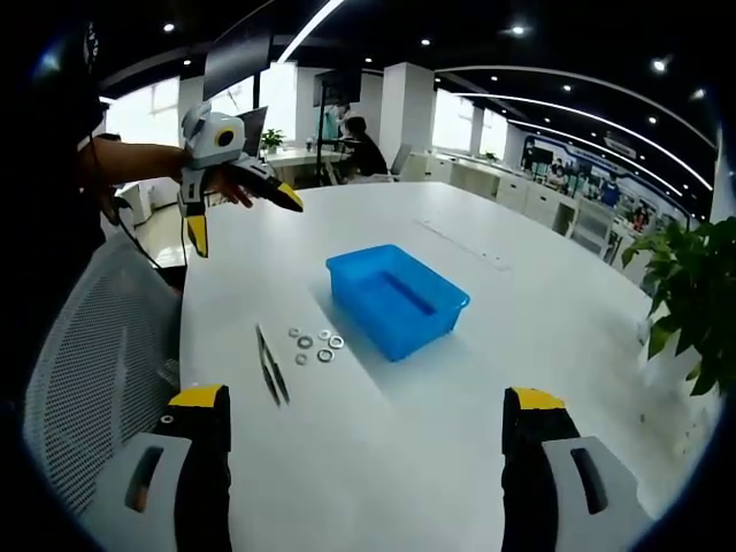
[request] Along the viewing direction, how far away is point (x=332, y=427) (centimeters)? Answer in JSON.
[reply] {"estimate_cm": 19.1}
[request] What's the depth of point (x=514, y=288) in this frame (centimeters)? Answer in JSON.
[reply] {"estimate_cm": 40.8}
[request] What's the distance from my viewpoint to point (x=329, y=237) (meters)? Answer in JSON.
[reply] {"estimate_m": 0.520}
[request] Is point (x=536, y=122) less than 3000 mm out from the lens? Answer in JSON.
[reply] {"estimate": false}
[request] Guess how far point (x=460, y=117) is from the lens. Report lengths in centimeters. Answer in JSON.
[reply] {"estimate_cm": 431.1}
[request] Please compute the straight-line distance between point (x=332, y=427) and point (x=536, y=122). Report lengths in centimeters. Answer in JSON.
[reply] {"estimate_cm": 733.9}
